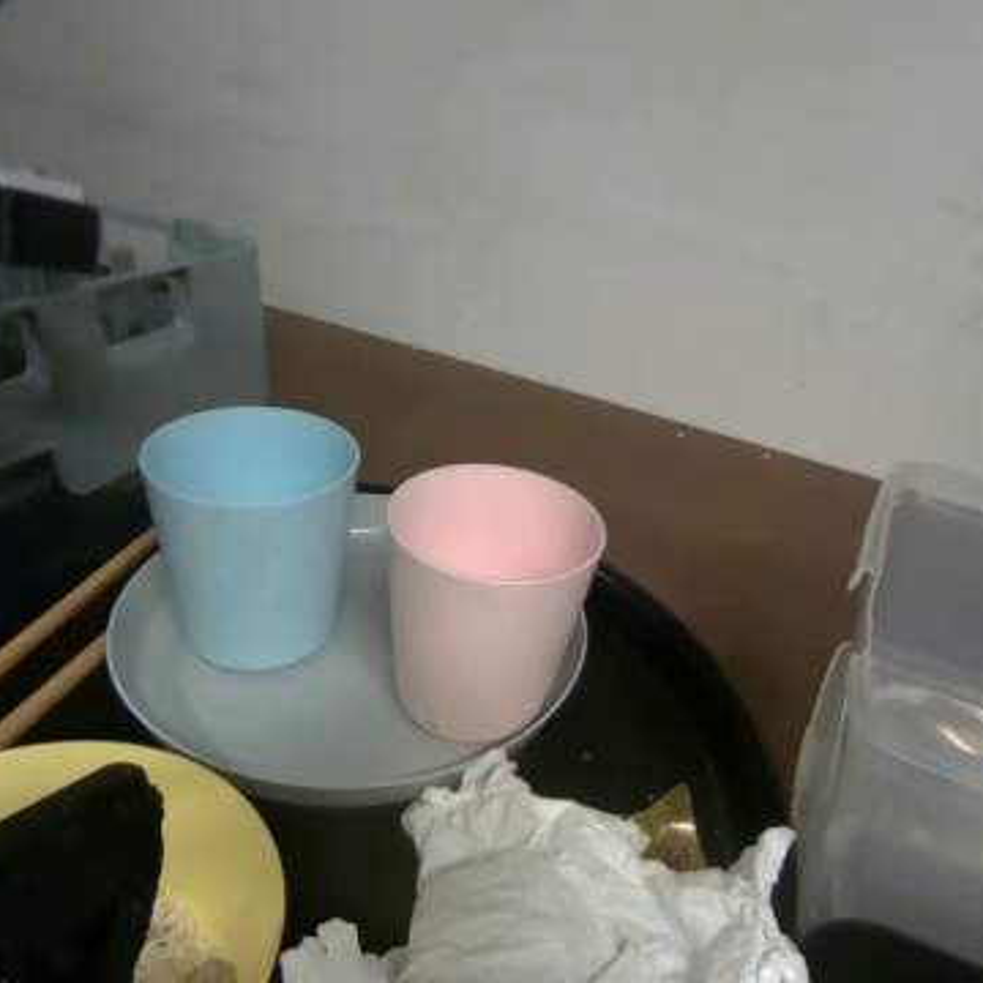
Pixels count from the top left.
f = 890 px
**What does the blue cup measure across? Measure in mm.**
64 mm

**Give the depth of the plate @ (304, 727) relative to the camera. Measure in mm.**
329 mm

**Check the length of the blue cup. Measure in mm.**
103 mm

